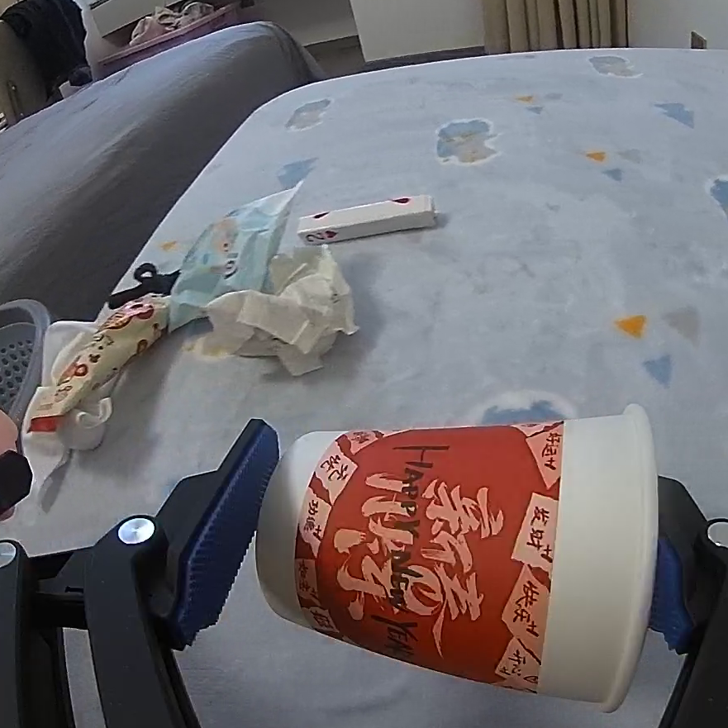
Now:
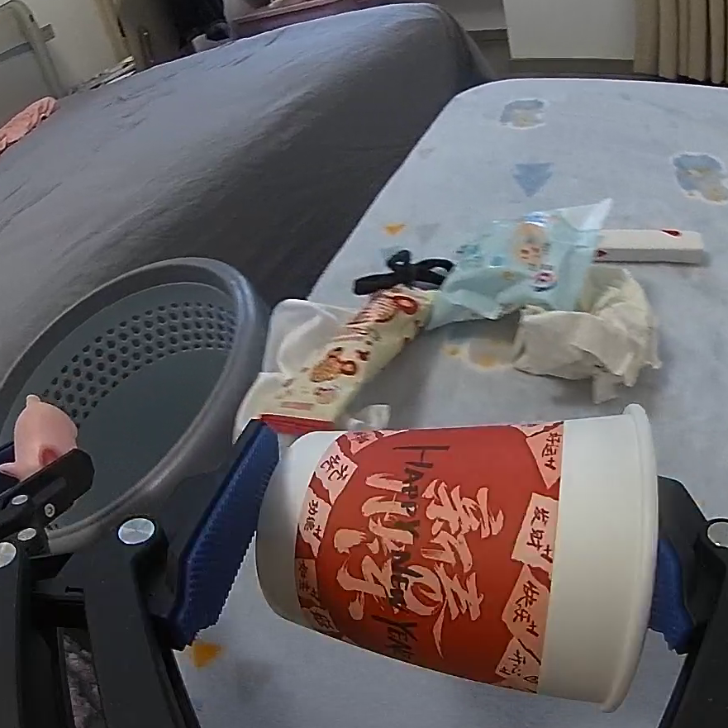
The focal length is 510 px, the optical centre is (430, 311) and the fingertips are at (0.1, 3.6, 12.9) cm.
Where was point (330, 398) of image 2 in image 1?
[62, 396]
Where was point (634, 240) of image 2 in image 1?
[362, 215]
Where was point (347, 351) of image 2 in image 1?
[83, 357]
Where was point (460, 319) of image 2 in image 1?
[193, 317]
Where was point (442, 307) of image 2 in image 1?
[175, 309]
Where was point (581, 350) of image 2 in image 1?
[249, 325]
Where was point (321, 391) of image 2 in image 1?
[58, 392]
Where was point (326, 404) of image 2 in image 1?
[59, 402]
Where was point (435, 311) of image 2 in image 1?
[170, 314]
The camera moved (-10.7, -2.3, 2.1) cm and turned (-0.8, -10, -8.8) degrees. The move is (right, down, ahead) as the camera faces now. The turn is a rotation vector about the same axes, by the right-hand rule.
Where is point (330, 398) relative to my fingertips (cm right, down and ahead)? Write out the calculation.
Match in image 1: (62, 396)
Lens distortion: too large to triangulate
Depth ≈ 21.1 cm
Right of the camera = (x - centre x) × depth / focal length = (330 - 430) × 21.1 / 510 = -4.1 cm
Down from the camera = (y - centre y) × depth / focal length = (398 - 311) × 21.1 / 510 = 3.6 cm
From the fingertips = (right, down, depth) - fingertips = (-4.1, 3.6, 21.1) - (0.1, 3.6, 12.9) = (-4.2, 0.0, 8.2) cm
Between the fingers? no
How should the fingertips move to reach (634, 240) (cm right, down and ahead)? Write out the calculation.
Match in image 1: (362, 215)
Lens distortion: too large to triangulate
Depth ≈ 30.2 cm
Right of the camera ≈ 12.9 cm
Down from the camera ≈ -4.5 cm
From the fingertips = (right, down, depth) - fingertips = (12.9, -4.5, 30.2) - (0.1, 3.6, 12.9) = (12.8, -8.1, 17.3) cm
Between the fingers? no
